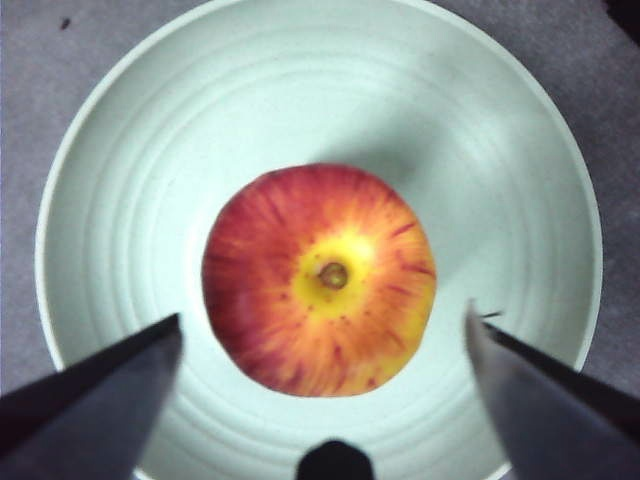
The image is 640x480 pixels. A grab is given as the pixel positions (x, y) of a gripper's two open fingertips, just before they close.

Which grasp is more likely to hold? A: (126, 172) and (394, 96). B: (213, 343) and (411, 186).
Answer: B

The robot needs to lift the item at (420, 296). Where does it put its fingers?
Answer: [[184, 309], [443, 225]]

